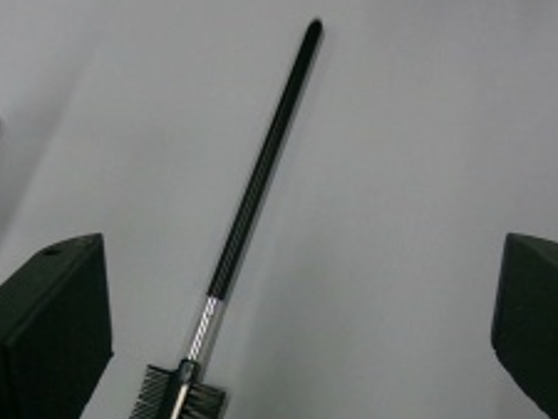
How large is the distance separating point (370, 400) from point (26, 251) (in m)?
0.123

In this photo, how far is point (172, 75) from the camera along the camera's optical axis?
20.9 cm

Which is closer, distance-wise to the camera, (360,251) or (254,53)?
(360,251)

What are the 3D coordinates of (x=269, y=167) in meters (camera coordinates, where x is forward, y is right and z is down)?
(0.186, -0.004, -0.014)

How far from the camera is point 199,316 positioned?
0.167 metres

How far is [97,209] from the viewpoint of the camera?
0.186m

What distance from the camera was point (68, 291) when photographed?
0.267 ft

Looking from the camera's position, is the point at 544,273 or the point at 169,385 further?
the point at 169,385

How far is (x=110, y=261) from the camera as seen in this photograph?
0.580 feet

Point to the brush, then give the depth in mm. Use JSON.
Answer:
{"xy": [251, 197], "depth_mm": 182}

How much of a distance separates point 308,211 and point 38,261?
106mm

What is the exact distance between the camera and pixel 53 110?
20.6 cm

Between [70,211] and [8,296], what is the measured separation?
0.383 feet

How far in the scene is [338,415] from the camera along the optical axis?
152mm

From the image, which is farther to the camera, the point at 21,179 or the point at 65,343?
the point at 21,179

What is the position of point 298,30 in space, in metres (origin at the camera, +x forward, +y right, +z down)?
(0.215, 0.007, -0.070)

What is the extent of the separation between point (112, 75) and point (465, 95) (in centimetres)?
13.3

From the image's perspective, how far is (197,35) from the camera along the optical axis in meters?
0.217
